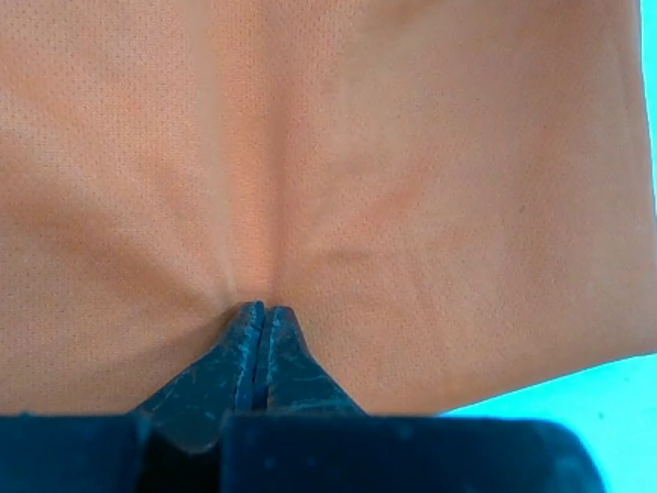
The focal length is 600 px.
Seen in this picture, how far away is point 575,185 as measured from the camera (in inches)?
7.05

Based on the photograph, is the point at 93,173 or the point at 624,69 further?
the point at 624,69

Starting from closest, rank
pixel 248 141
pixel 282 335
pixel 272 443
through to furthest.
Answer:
pixel 272 443, pixel 282 335, pixel 248 141

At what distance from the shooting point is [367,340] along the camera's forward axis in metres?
0.149

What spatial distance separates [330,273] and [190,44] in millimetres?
61

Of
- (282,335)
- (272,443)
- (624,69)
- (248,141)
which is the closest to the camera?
(272,443)

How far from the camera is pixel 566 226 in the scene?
0.581ft

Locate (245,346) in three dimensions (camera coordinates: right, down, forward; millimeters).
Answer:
(-16, 19, 111)

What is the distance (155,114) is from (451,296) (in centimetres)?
8.8

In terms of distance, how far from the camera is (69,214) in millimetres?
118

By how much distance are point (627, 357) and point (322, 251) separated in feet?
0.373

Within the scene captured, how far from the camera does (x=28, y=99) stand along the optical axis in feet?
0.372

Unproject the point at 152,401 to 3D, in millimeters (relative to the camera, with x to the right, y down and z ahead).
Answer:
(-26, 23, 86)

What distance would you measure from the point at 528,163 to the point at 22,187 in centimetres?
13.3

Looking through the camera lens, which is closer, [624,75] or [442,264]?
[442,264]

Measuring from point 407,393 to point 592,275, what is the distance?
70 millimetres

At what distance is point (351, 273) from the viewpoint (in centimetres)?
14.6

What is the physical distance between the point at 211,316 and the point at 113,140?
4.4cm

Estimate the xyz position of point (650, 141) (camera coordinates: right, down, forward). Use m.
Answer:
(0.100, -0.033, 0.192)

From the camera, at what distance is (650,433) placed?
0.218 metres

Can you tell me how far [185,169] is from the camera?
12.9 cm

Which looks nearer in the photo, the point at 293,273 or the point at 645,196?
the point at 293,273

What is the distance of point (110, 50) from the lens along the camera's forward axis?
0.396ft
